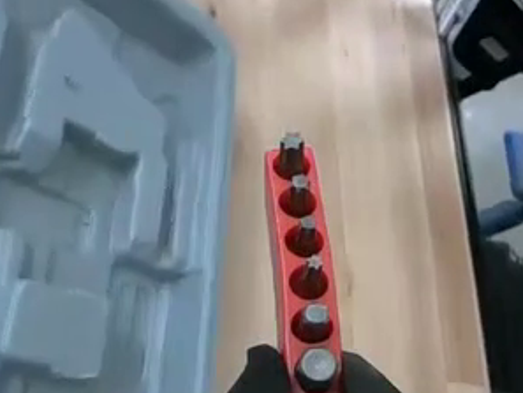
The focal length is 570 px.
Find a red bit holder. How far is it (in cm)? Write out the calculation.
Pixel: (298, 237)
Opposite edges: (274, 275), (334, 270)
Apparent size = sqrt((334 - 274)**2 + (275 - 270)**2) = 60 px
Actual size ~ 1.1 cm
Depth = focal length * actual size / apparent size = 570 * 1.1 / 60 = 10.4 cm
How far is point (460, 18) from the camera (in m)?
0.428
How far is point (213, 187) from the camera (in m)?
0.204
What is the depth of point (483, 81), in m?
0.586
